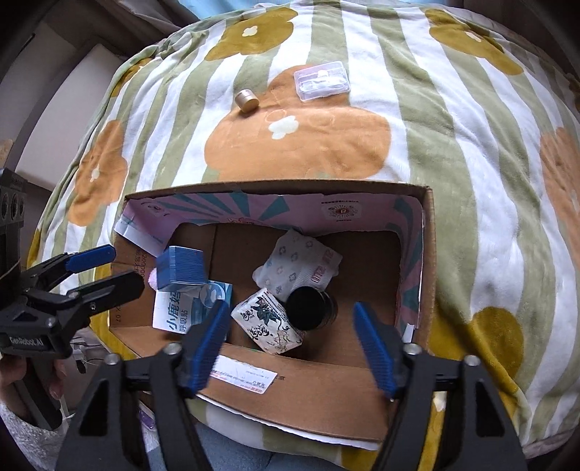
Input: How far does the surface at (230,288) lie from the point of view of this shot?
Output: About 24 centimetres.
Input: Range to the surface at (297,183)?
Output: About 14 centimetres.
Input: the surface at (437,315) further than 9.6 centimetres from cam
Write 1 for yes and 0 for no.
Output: 1
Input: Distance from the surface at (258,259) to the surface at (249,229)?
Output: About 4 centimetres.
